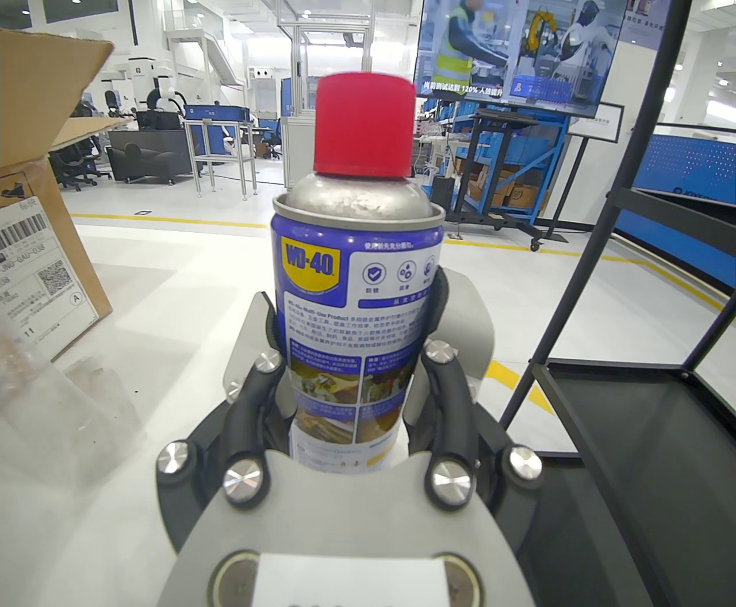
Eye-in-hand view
Please tell me the depth of the spray can at pixel (351,253) as seen from the camera.
1. 4 centimetres
2. 8 centimetres
2. 8 centimetres

Which is the closer of the two, pixel (157,352) or pixel (519,272)?
1. pixel (157,352)
2. pixel (519,272)
1. pixel (157,352)

Less than 56 centimetres from the camera: is that where pixel (532,404) is?
1. No
2. Yes
1. No

Checking: how far is pixel (241,294) from my camera right now?
1. 34 centimetres
2. 48 centimetres
1. 34 centimetres

I'd like the distance from the camera to pixel (370,110).
1. 8 centimetres
2. 13 centimetres
1. 8 centimetres

Looking at this photo, what's the depth of pixel (418,235)?
1. 65 centimetres
2. 33 centimetres
3. 8 centimetres
4. 16 centimetres
3. 8 centimetres

